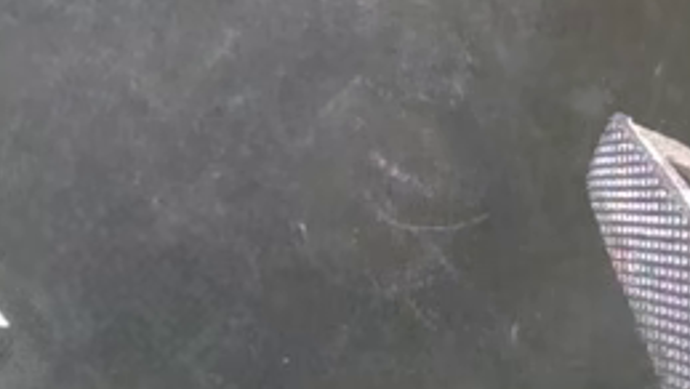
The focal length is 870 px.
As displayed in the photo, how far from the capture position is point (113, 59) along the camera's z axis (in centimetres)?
28.9

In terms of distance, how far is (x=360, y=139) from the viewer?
28.1 centimetres

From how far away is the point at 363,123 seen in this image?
282 millimetres

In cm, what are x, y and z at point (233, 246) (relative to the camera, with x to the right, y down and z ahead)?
(-3.6, 1.6, 27.2)

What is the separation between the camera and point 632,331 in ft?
0.867

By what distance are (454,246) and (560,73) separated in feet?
0.216

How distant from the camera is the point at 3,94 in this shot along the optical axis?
0.939 ft

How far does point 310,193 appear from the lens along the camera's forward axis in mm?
276

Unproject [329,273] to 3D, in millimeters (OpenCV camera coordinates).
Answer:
(-6, 24, 269)

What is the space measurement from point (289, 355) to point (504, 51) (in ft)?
0.390

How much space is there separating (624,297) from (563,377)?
30mm

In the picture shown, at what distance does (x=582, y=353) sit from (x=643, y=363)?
0.017m

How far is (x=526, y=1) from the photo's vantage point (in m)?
0.293

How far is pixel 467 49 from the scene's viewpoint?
0.288 m

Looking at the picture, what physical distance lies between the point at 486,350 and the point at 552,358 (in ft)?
0.061

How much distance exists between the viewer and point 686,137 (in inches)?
11.03

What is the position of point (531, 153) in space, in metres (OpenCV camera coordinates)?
(0.056, -0.013, 0.279)

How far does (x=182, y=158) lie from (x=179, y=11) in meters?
0.053
